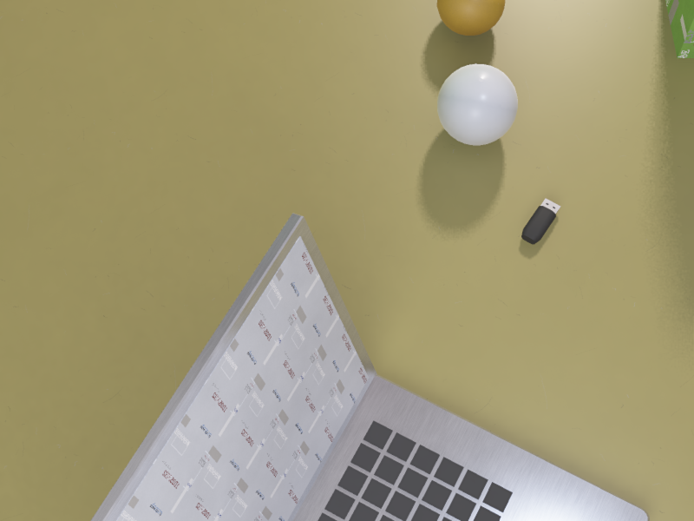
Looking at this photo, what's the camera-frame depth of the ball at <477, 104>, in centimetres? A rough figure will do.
Roughly 80 cm
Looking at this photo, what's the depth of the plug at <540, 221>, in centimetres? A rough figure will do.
Roughly 80 cm
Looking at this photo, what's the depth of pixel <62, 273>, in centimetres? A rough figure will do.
Roughly 80 cm
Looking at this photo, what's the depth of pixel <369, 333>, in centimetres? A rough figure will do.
Roughly 77 cm
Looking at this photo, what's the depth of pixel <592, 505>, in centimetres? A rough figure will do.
Roughly 70 cm
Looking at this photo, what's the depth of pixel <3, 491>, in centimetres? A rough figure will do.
Roughly 72 cm
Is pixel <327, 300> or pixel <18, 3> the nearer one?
Pixel <327, 300>
